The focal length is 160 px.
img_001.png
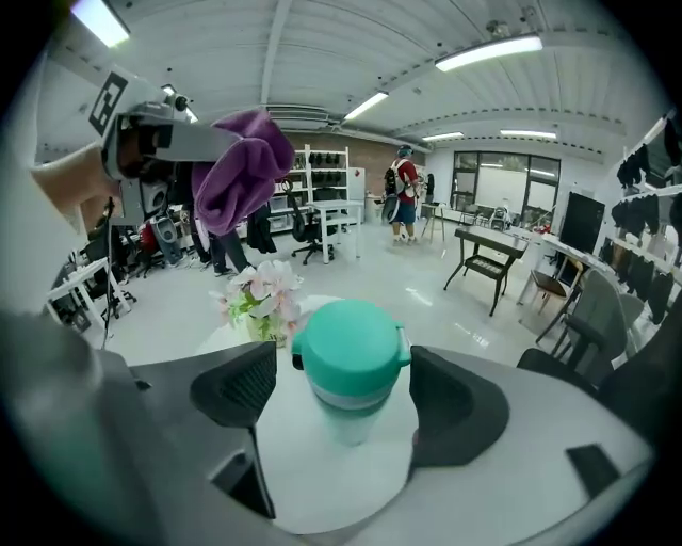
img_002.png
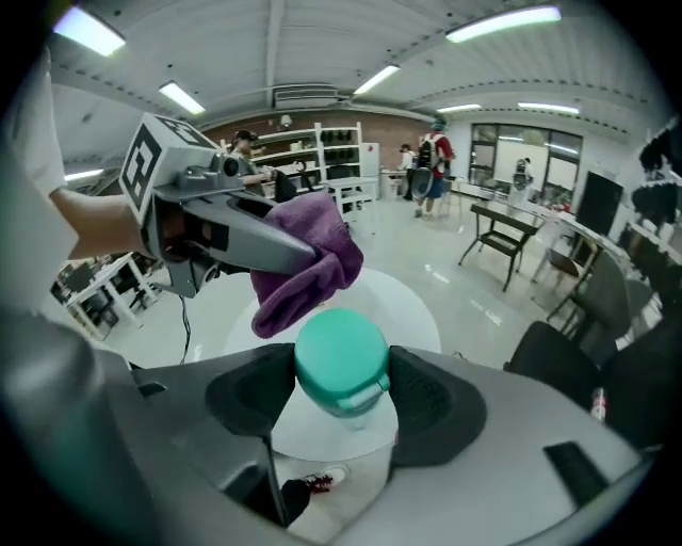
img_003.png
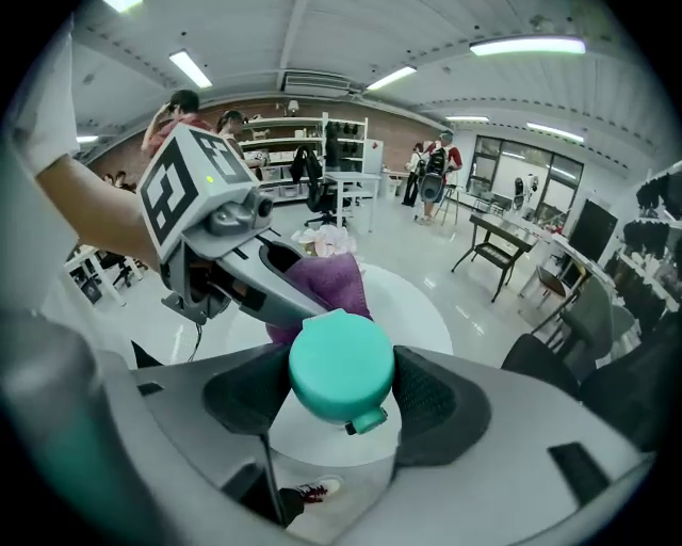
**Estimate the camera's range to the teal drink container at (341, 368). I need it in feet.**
0.2 feet

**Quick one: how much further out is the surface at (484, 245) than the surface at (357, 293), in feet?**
4.2 feet

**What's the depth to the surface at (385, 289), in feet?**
1.4 feet

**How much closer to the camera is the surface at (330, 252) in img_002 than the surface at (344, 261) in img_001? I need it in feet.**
7.2 feet

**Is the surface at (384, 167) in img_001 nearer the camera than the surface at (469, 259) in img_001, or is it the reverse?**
the surface at (469, 259) in img_001

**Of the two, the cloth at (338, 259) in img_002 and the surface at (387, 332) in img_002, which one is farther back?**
the surface at (387, 332) in img_002

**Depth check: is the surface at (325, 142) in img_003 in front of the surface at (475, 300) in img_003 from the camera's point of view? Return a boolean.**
false

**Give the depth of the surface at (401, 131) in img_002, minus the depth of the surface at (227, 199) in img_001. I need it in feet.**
12.5 feet

